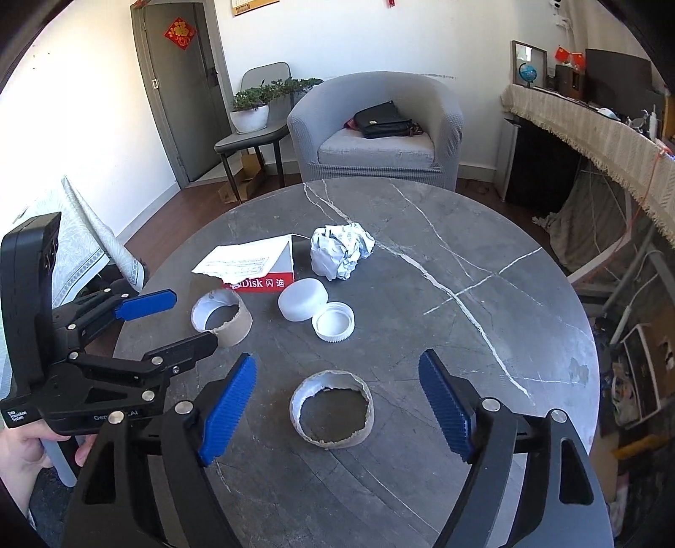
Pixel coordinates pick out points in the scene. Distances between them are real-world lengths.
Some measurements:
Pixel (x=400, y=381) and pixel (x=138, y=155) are 239 cm apart.
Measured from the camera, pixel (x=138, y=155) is 145 cm away.
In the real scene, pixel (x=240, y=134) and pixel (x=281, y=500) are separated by 154 cm, point to point.
